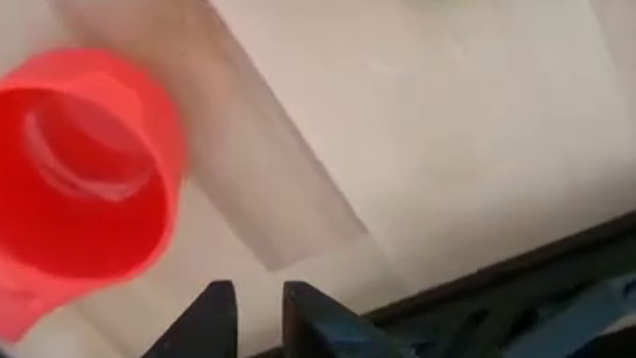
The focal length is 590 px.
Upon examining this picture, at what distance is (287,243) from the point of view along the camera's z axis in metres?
0.232

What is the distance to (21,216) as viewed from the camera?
18.4 cm

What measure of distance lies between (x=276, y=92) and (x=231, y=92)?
0.015 metres

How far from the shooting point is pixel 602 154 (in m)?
0.211

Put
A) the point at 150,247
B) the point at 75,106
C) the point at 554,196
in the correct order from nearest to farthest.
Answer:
the point at 150,247
the point at 75,106
the point at 554,196

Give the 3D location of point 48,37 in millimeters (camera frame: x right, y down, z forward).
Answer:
(-90, -48, 188)

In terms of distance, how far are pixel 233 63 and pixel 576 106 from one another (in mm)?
108

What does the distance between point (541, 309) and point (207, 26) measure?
0.149 m

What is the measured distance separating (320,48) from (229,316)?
122 mm

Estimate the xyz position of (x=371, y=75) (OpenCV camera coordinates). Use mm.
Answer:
(16, -33, 196)

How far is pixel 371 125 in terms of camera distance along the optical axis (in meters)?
0.206

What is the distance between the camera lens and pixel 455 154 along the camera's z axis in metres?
0.211

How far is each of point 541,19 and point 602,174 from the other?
0.060m

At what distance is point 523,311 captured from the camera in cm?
22.2

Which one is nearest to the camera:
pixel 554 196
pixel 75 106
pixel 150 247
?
pixel 150 247

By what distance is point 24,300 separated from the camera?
0.191 metres

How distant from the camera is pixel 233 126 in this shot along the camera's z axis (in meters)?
0.206

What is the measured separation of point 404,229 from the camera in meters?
0.228

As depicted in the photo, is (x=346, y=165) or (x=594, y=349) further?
(x=594, y=349)

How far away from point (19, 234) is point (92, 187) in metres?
0.037

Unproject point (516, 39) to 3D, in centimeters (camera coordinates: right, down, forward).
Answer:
(5.7, -4.1, 19.1)

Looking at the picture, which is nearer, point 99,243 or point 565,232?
point 99,243
